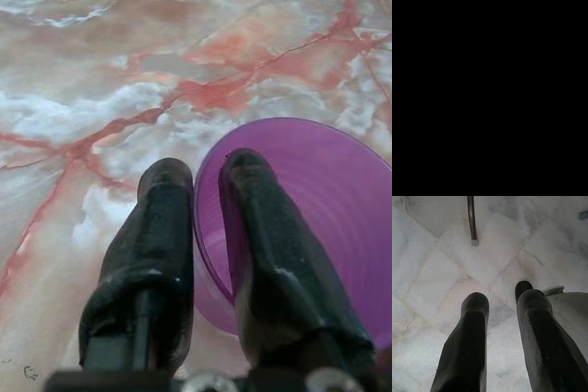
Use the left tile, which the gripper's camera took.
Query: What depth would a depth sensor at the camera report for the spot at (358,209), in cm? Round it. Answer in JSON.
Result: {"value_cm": 14}
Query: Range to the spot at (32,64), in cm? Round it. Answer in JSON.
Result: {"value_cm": 30}
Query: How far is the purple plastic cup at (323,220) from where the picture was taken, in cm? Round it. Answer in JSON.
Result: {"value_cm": 15}
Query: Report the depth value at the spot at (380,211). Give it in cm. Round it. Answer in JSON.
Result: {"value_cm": 14}
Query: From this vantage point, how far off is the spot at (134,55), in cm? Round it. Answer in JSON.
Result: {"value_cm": 32}
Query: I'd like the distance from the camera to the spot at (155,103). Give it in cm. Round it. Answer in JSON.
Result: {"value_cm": 27}
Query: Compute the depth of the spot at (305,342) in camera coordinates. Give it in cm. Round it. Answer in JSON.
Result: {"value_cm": 7}
